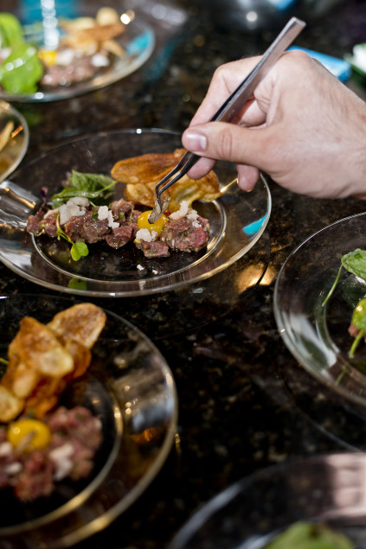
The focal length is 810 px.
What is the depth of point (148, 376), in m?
0.473
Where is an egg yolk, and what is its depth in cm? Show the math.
Position in the image: (28, 435)
Edges: (8, 433), (50, 436)
Span in the image = √((50 − 8)² + (436 − 433)²) = 42 px
True span ≈ 2.4 cm
Depth = focal length × true span ÷ span in the image = 810 × 2.4 ÷ 42 = 46.3 cm
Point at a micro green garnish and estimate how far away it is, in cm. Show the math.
Position in the image: (86, 188)
Edges: (52, 196), (117, 181)
Span in the image = √((117 − 52)² + (196 − 181)²) = 67 px
True span ≈ 5.0 cm
Depth = focal length × true span ÷ span in the image = 810 × 5.0 ÷ 67 = 60.4 cm
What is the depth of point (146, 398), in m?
0.466
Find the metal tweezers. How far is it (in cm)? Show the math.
Position in the image: (230, 107)
Edges: (149, 221), (299, 21)
Span in the image = √((299 − 149)² + (221 − 21)²) = 250 px
True span ≈ 16.2 cm
Depth = focal length × true span ÷ span in the image = 810 × 16.2 ÷ 250 = 52.5 cm
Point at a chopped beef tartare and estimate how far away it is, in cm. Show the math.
Position in the image: (122, 226)
Edges: (28, 217), (208, 234)
Span in the image = √((208 − 28)² + (234 − 217)²) = 181 px
True span ≈ 13.1 cm
Depth = focal length × true span ÷ span in the image = 810 × 13.1 ÷ 181 = 58.6 cm
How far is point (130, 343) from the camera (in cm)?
49.1
